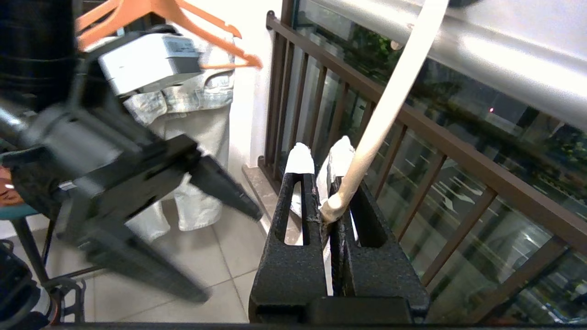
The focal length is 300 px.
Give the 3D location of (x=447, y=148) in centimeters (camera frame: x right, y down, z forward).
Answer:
(31.3, -3.7, 60.3)

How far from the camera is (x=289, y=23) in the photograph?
1.129 meters

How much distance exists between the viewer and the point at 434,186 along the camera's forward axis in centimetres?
70.7

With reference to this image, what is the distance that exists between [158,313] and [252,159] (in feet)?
2.911

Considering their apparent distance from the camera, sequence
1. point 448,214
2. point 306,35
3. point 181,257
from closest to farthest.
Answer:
1. point 448,214
2. point 306,35
3. point 181,257

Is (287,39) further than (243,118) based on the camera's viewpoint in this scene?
No

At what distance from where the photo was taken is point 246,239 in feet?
5.564

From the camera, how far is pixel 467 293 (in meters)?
0.692

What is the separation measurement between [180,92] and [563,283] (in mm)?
933

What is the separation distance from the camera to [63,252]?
1.469m

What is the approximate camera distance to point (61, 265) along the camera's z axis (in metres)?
1.421

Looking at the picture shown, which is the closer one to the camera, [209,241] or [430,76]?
[430,76]

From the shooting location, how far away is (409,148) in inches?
29.09

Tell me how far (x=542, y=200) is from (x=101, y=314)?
5.243ft

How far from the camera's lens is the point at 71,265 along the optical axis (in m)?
1.422

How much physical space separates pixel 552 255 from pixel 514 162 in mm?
170

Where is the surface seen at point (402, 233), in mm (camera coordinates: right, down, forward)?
(302, 184, 824)

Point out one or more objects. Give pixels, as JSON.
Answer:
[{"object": "rail", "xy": [504, 59]}]
